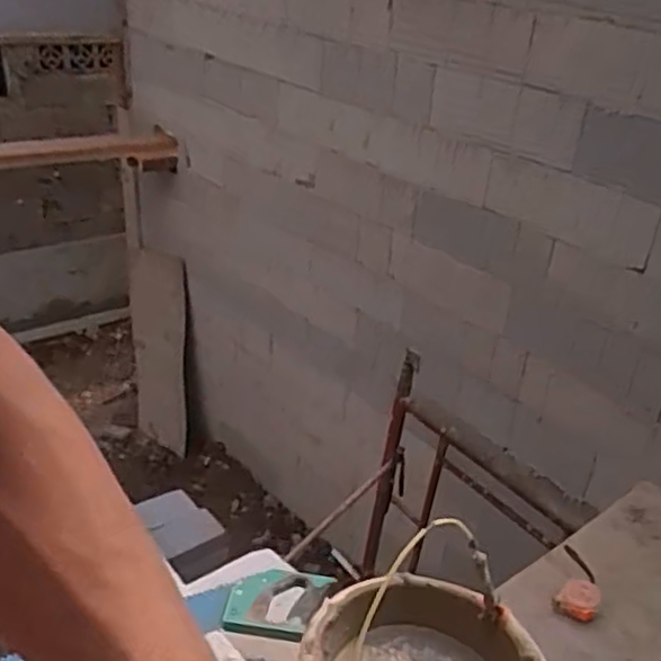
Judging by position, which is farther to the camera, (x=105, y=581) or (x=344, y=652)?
(x=344, y=652)

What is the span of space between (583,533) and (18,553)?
1621 mm

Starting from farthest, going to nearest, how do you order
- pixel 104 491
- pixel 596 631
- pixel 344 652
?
pixel 596 631
pixel 344 652
pixel 104 491

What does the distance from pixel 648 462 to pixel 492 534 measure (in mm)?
749

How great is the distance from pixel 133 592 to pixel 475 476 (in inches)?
71.65

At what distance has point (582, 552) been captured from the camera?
1.610 meters

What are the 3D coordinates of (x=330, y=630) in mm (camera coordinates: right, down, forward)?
(0, 362, 875)

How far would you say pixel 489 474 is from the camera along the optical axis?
6.455ft

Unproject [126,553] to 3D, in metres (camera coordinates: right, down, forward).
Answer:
(-0.085, 0.093, 0.306)

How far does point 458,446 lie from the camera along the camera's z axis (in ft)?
6.752

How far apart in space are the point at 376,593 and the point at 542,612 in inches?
25.94

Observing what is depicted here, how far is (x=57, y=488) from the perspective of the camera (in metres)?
0.301

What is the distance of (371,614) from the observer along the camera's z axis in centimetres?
92.8

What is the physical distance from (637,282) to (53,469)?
7.431 ft

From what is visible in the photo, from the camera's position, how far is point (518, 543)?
1.951m

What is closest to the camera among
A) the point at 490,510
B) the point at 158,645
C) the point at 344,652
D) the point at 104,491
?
the point at 158,645

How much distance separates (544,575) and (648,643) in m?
0.228

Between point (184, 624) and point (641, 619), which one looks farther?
point (641, 619)

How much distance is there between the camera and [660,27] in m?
2.192

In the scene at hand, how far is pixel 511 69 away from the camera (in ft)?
8.484

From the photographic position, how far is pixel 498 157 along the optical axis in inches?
101.04

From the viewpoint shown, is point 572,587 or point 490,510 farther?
point 490,510

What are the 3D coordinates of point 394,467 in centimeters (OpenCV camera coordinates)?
(19.7, 42.2, 225.2)
